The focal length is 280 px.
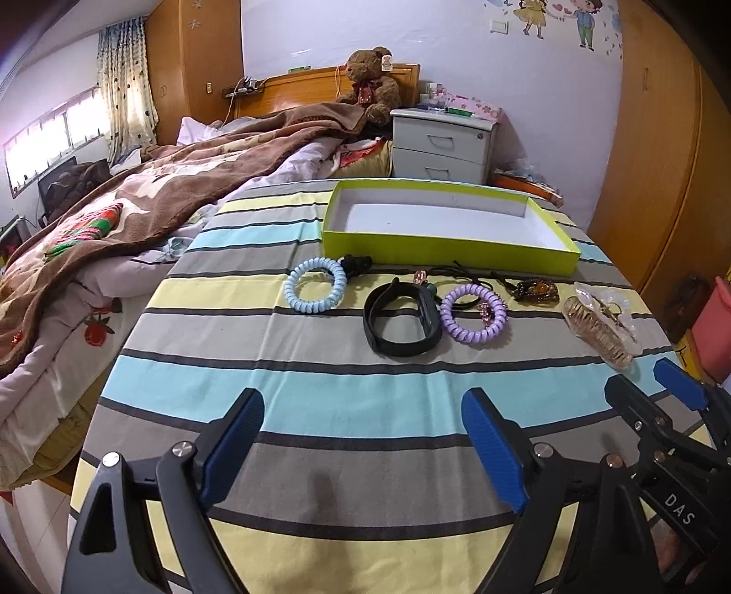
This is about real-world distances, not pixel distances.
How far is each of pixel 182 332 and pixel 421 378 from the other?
194 mm

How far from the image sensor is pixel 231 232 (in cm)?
32.1

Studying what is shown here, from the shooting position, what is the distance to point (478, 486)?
123 mm

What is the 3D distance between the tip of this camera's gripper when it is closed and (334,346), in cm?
6.9

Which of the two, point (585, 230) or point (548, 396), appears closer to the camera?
point (548, 396)

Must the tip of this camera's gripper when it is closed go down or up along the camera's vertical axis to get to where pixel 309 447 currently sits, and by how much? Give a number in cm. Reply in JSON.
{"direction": "down", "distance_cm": 4.0}

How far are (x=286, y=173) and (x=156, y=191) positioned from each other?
0.45m

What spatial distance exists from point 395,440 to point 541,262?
0.23 meters

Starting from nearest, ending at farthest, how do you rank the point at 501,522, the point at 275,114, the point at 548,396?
the point at 501,522, the point at 548,396, the point at 275,114

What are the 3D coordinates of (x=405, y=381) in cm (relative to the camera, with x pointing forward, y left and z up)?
(17.5, -2.8, -4.3)

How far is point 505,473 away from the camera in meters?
0.07

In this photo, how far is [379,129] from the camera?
103.4cm

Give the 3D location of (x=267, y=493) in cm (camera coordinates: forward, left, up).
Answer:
(12.2, 5.0, -9.5)

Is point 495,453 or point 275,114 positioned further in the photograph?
point 275,114

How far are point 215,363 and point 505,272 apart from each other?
0.28 m

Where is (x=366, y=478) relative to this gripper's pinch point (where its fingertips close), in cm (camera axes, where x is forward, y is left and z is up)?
(0.0, -0.3, -5.2)

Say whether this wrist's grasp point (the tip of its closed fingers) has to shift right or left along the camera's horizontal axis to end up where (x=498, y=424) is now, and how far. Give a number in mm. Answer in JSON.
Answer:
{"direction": "right", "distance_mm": 48}

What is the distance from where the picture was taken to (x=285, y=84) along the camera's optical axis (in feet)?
4.48

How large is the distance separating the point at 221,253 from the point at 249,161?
0.73m

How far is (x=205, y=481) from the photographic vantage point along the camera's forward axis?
0.199ft

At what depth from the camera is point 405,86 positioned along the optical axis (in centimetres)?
107.5

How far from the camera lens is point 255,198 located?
40.2 cm

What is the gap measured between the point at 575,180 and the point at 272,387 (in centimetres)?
162.6

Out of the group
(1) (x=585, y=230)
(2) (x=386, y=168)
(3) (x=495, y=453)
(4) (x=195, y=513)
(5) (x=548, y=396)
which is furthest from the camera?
(1) (x=585, y=230)

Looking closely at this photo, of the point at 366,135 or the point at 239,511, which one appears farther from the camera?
the point at 366,135

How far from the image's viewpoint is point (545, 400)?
158mm

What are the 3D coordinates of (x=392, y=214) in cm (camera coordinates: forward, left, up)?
(33.4, -3.9, 12.5)
